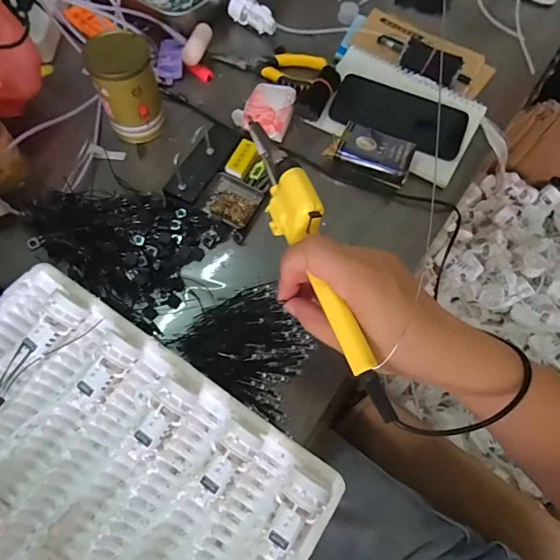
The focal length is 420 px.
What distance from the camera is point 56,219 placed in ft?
1.45

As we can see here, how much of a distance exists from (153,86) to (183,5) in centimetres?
15.4

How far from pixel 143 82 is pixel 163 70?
0.12 m

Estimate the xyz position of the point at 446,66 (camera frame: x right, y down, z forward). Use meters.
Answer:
(0.216, -0.278, 0.541)

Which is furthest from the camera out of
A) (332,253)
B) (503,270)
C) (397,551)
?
(503,270)

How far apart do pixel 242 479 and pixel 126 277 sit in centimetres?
22.2

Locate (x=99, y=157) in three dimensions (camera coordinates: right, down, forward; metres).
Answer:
(-0.216, -0.146, 0.496)

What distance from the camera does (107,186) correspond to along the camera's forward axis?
0.47 meters

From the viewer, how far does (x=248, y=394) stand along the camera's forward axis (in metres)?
0.39

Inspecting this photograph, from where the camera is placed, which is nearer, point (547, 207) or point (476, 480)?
point (476, 480)

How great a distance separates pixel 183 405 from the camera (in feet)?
1.12

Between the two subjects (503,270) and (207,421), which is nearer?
(207,421)

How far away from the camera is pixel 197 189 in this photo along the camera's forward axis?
0.47m

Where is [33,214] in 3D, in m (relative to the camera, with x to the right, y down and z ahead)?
(-0.262, -0.070, 0.442)

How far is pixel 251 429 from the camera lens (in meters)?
0.35

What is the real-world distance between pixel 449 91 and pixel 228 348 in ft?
1.47

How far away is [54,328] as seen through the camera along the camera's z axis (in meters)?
0.36

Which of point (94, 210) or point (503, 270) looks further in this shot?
point (503, 270)

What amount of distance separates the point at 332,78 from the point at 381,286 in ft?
1.27

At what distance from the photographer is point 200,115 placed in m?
0.53

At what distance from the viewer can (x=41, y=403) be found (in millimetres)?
372

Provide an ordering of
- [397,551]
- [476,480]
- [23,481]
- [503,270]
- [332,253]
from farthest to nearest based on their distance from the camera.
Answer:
[503,270]
[476,480]
[397,551]
[23,481]
[332,253]

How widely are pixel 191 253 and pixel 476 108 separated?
41.2cm
